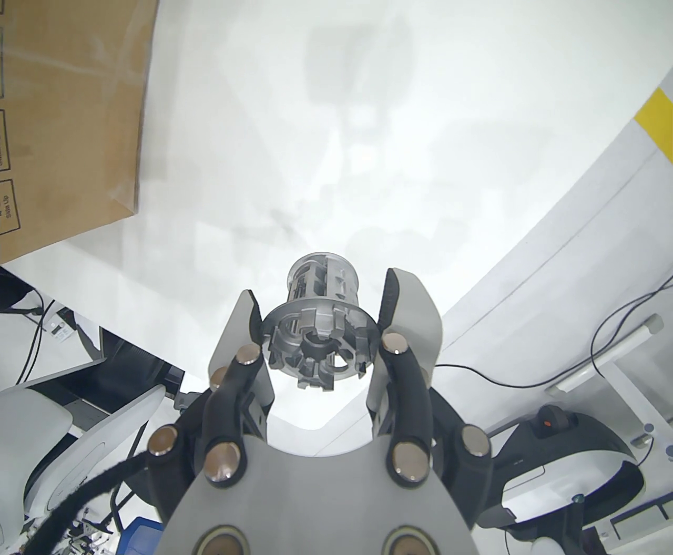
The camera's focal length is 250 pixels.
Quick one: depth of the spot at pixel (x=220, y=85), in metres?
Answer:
0.18 metres
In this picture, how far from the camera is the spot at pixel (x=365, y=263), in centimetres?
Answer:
23 centimetres
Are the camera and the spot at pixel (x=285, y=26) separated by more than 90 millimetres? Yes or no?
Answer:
yes
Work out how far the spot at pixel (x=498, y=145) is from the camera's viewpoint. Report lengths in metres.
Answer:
0.16 metres
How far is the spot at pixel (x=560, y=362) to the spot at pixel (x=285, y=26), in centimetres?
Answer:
129 centimetres
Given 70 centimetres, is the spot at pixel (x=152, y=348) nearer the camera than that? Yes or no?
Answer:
yes
